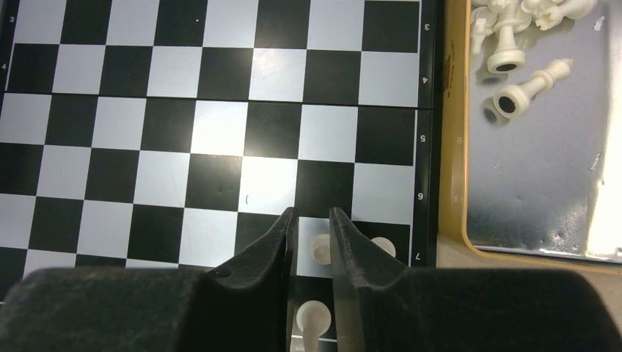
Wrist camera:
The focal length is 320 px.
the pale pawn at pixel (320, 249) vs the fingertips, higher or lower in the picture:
Lower.
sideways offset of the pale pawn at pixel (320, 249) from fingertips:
0.4 cm right.
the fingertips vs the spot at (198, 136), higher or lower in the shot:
Lower.
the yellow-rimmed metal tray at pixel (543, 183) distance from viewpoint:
17.7 cm.
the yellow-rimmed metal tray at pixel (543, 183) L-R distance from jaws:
12.8 cm right.
